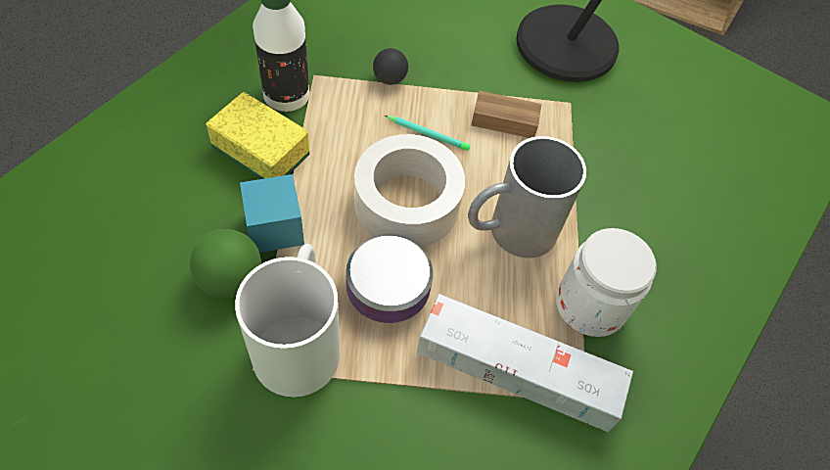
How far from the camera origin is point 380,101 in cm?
85.4

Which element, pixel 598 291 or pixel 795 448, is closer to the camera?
pixel 598 291

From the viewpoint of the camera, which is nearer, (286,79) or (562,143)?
(562,143)

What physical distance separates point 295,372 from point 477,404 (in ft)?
0.579

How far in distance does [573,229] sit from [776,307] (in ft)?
3.369

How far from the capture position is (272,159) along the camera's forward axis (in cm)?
74.6

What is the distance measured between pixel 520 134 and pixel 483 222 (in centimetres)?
15.9

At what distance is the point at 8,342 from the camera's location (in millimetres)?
666

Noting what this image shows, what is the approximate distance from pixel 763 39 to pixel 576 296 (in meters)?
1.721

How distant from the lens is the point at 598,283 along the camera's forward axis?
635 mm

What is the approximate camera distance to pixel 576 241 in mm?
769

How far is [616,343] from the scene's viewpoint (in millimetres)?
711

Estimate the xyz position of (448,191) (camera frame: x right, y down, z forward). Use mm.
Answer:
(35, -45, 732)

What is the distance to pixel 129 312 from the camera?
27.19 inches

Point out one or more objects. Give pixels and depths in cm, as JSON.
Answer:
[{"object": "cube", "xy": [272, 212], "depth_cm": 69.7}, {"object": "sponge", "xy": [258, 137], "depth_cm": 76.0}]

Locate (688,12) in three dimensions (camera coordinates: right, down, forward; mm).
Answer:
(789, -642, 2060)

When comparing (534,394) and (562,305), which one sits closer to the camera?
(534,394)

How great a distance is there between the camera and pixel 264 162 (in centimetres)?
74.5
